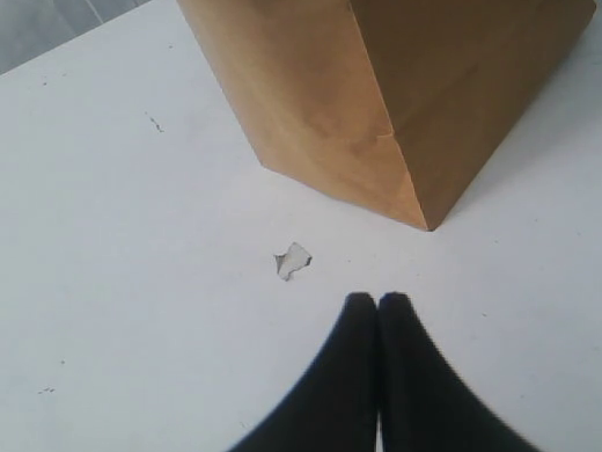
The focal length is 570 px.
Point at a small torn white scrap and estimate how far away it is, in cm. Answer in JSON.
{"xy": [296, 257], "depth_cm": 32.2}
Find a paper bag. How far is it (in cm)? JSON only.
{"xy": [376, 57], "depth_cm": 23.2}
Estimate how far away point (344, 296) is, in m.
0.29
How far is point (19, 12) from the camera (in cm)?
68.2
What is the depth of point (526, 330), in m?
0.26
